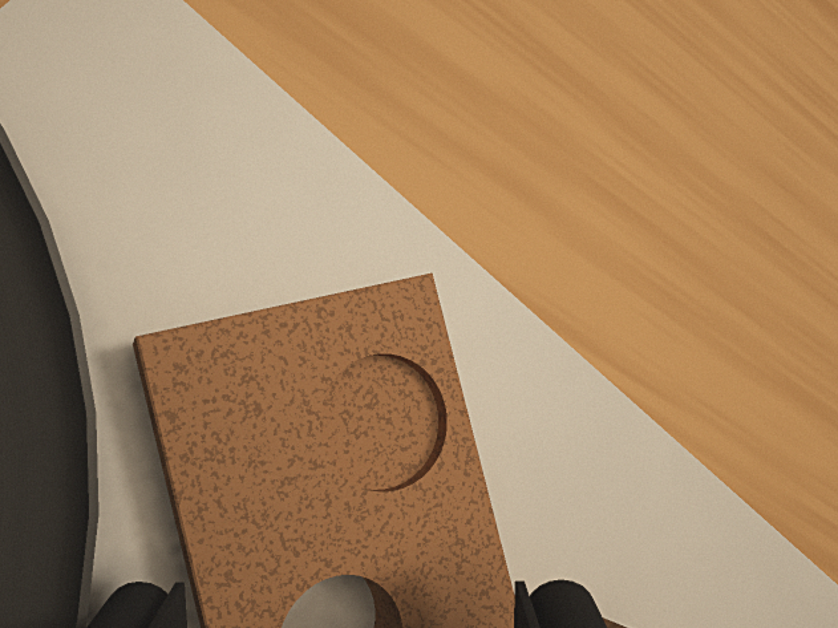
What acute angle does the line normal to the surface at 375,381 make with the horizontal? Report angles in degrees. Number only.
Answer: 90
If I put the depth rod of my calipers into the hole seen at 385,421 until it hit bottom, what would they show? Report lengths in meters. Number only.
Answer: 0.005
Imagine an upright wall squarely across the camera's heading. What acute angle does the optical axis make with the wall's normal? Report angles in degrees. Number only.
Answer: 65
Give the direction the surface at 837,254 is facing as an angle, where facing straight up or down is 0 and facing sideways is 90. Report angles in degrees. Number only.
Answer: 0
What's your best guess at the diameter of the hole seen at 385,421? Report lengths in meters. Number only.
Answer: 0.031
